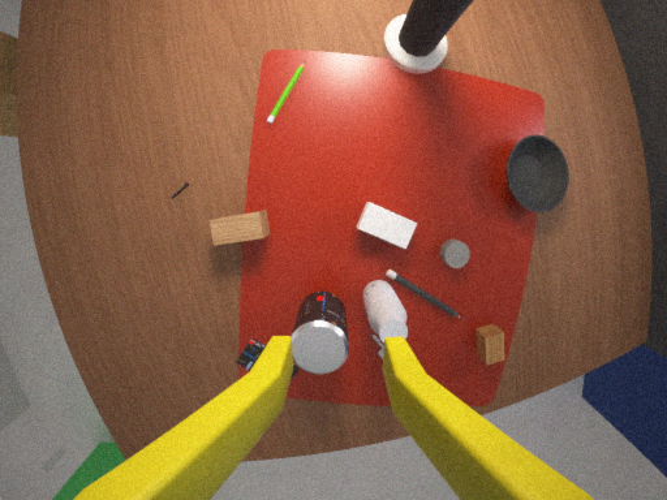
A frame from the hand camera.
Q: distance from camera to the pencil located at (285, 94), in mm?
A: Somewhere near 426 mm.
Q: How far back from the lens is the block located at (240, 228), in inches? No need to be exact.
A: The depth is 16 in.
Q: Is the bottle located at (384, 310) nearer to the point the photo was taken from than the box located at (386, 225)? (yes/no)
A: Yes.
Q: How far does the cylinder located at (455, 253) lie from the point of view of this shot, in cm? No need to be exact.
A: Maybe 44 cm.
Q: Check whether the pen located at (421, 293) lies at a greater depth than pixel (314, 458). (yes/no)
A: No.
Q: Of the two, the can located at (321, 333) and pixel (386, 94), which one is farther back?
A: Pixel (386, 94) is more distant.
